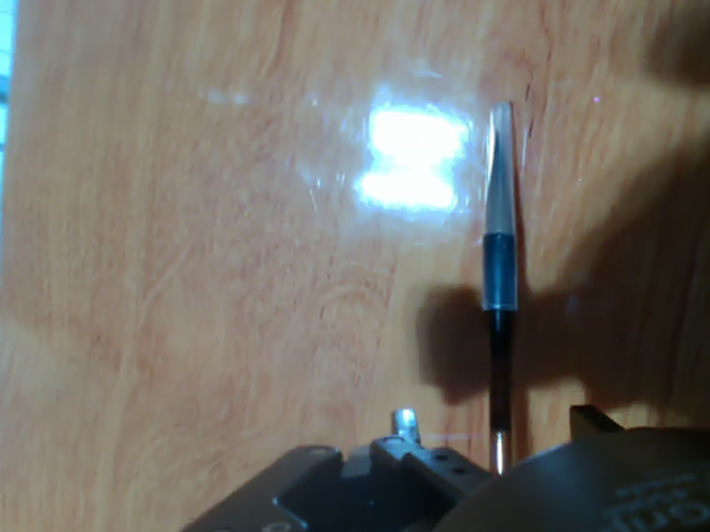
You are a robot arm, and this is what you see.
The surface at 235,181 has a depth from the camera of 256 mm.
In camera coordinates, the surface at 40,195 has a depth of 277 mm.
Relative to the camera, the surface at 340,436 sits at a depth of 270 mm.
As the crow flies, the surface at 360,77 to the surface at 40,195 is 141 mm.
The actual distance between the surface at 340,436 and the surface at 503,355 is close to 84 mm.
